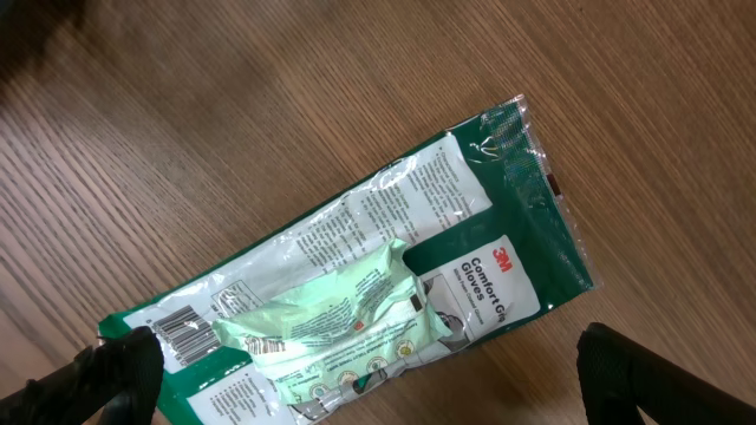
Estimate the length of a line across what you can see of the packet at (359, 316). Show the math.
True size ≈ 11.9 cm
Edge pixels: (310, 212), (389, 377)
Apparent size = √((389 - 310)² + (377 - 212)²) = 183 px
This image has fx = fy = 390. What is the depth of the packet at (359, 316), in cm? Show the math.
Depth = focal length × true size / apparent size = 390 × 11.9 / 183 = 25.4 cm
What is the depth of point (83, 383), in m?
0.064
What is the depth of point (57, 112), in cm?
24.2
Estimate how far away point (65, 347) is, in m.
0.266
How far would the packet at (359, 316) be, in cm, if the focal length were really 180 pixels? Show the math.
Depth = focal length × true size / apparent size = 180 × 11.9 / 183 = 11.7 cm
